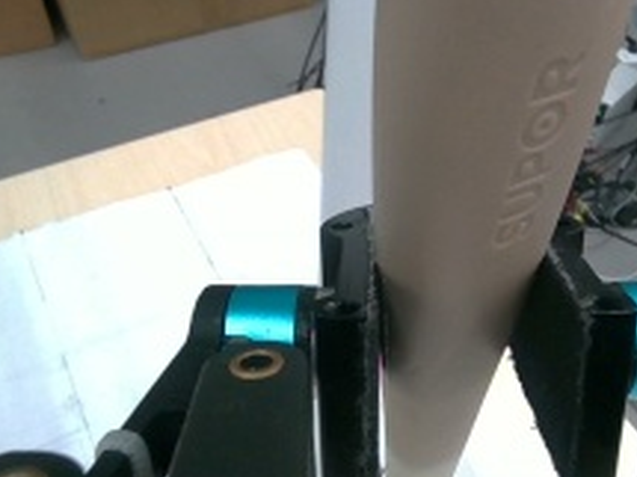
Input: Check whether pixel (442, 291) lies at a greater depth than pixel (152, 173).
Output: no
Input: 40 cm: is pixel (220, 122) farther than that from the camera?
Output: yes
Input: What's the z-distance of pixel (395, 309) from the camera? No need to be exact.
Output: 10 cm
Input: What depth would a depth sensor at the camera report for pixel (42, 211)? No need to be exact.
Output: 60 cm
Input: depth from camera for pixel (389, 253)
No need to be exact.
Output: 9 cm
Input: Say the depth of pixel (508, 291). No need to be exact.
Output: 9 cm
